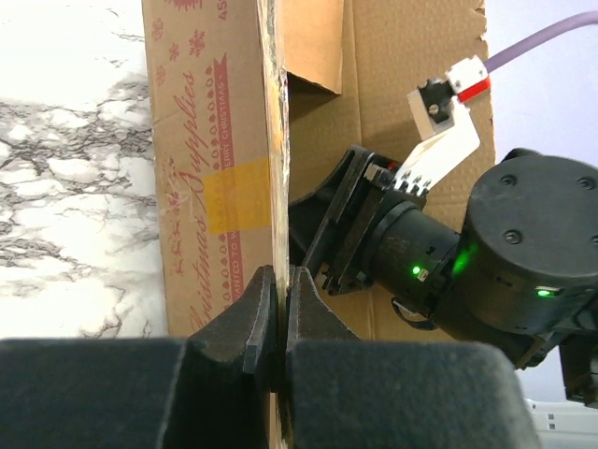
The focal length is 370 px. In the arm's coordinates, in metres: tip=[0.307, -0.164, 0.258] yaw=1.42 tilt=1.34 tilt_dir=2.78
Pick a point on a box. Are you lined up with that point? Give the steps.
Box: at (366, 114)
Going straight down, the gripper lands at: (107, 328)
Error right in the image: about 0.126 m
Error up in the image: about 0.176 m
Image right, in the arm's axes = (cos(yaw), sin(yaw)) = (cos(1.42), sin(1.42)) = (0.150, 0.989)
Image up, in the arm's axes = (-sin(yaw), cos(yaw)) = (-0.989, 0.150)
Move = error right * image right + error up * image up = 0.126 * (0.150, 0.989) + 0.176 * (-0.989, 0.150) = (-0.155, 0.151) m
Goal = tip + move = (0.307, -0.164) + (-0.155, 0.151) = (0.152, -0.013) m
Distance to move = sqrt((-0.155)^2 + 0.151^2) = 0.216 m
Lined up (within 0.02 m)? 0.216 >= 0.02, so no
